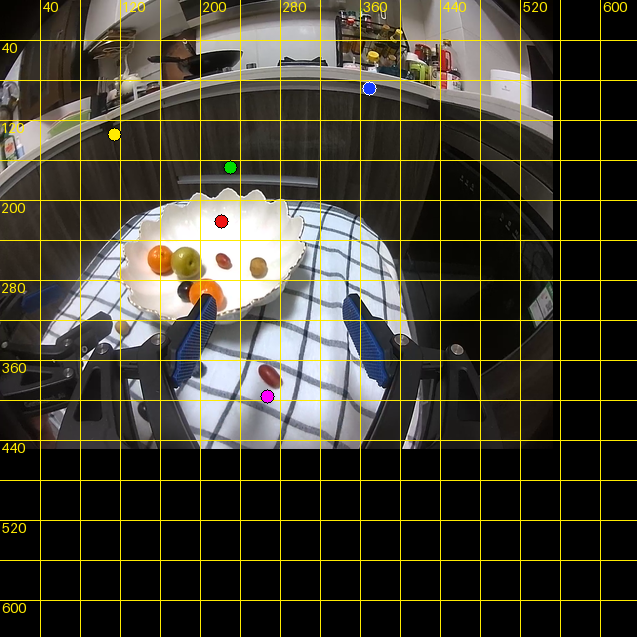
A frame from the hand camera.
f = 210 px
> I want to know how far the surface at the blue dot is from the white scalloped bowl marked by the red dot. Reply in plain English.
~574mm
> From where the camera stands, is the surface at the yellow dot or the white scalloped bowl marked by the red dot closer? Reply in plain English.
Looks like the white scalloped bowl marked by the red dot.
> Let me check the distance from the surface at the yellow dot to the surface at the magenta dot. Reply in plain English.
Best guess: 1154mm.
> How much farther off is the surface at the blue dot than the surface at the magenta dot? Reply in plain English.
Estimated 306mm.
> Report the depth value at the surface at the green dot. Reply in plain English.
Somewhere near 751mm.
